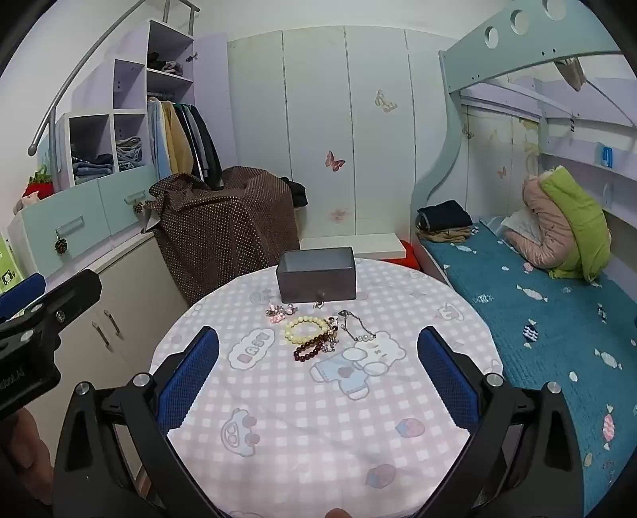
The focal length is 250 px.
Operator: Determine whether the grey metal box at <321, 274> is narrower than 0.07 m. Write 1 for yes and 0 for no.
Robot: 0
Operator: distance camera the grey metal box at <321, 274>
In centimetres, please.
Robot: about 43.1 cm
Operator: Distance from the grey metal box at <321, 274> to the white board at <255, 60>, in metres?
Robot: about 1.543 m
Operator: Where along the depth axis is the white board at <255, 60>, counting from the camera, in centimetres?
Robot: about 115.3 cm
